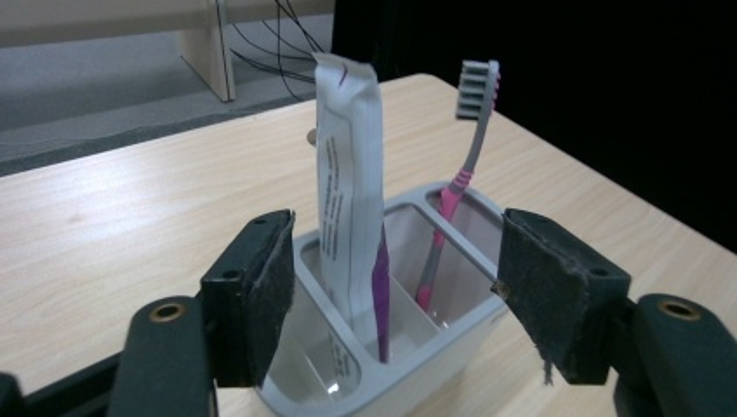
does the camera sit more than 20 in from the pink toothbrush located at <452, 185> no
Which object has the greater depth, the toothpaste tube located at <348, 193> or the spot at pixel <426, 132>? The spot at pixel <426, 132> is farther.
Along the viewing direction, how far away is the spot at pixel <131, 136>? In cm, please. I'd estimate 139.7 cm.
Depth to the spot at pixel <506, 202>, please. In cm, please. Looks like 39.8 cm.
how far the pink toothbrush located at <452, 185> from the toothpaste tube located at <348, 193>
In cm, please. Close to 9.1 cm.
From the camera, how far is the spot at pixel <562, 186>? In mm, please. The spot at pixel <562, 186> sits about 432 mm away.
